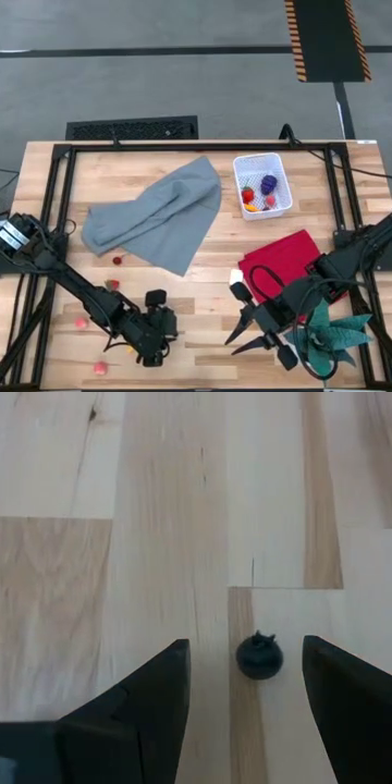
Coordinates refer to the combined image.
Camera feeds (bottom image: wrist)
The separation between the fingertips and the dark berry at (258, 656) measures 6 millimetres.
